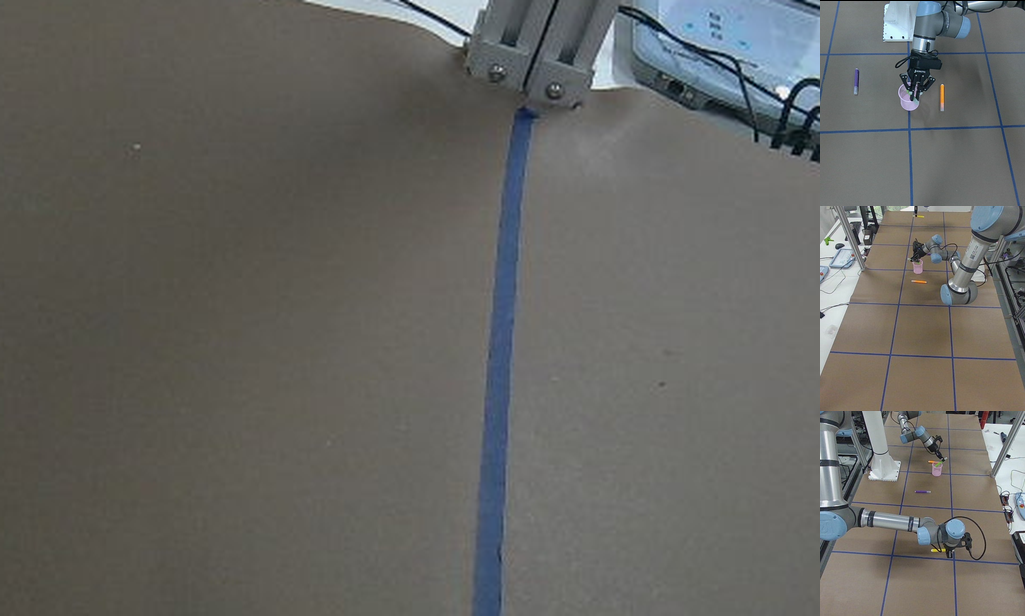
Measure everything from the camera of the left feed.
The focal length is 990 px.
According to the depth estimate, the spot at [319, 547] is 33.3cm from the camera.
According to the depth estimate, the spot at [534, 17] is 51.6cm from the camera.
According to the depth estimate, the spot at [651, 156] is 54.1cm from the camera.
